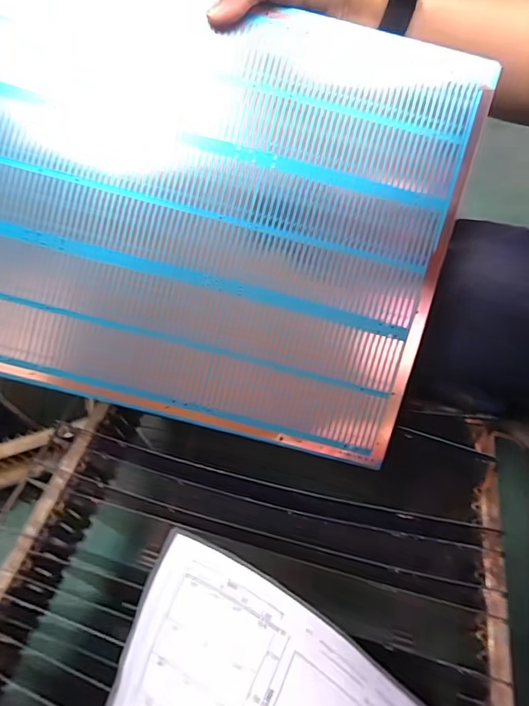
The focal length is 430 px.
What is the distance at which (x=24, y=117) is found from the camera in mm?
269

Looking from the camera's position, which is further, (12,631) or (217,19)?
(12,631)

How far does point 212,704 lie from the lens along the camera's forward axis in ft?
0.813

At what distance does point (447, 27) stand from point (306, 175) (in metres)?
0.160

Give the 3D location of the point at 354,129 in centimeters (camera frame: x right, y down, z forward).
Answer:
(6.3, -16.0, 27.3)

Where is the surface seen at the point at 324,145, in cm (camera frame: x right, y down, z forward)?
(4.2, -14.9, 27.5)

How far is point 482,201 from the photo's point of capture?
3.218ft

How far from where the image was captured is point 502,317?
0.390 meters

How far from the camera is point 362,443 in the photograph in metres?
0.335

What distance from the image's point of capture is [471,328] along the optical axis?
1.296 feet

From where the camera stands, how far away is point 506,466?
25.41 inches

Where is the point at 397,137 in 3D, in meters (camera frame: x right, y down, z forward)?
(0.093, -0.156, 0.275)

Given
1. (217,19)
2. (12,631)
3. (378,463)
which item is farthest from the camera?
(12,631)

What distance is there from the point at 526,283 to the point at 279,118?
26.9 cm

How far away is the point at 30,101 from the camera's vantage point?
0.876 feet

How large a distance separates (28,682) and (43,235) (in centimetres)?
39.6

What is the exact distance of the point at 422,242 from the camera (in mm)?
297

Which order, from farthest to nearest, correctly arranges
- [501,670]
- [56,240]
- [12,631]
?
[12,631]
[501,670]
[56,240]

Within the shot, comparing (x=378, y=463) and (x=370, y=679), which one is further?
(x=378, y=463)

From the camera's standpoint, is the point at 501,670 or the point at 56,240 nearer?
the point at 56,240

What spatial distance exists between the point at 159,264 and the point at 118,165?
7.5 cm

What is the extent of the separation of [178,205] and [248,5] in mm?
140

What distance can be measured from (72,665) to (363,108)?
0.552m
